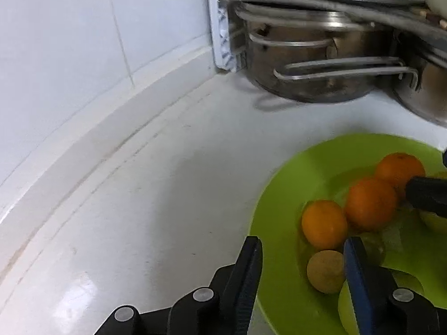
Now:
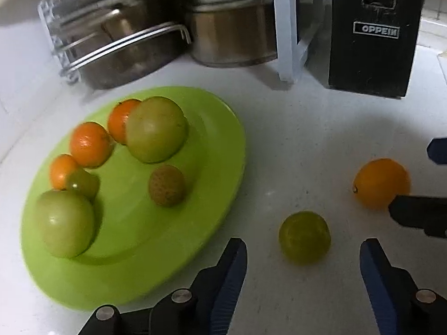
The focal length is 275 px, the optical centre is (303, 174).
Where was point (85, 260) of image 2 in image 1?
out of view
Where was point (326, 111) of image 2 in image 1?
out of view
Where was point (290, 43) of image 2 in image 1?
out of view
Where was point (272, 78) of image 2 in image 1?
out of view
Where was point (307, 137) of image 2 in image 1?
out of view
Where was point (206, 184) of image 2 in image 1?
out of view
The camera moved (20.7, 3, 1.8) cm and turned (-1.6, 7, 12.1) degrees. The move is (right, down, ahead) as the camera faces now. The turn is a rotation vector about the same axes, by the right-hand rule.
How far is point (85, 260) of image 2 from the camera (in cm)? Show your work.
Match in image 1: out of view, so can't triangulate
Estimated depth ~ 13.7 cm
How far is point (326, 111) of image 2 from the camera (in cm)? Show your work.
Match in image 1: out of view, so can't triangulate
Estimated depth ~ 24.8 cm
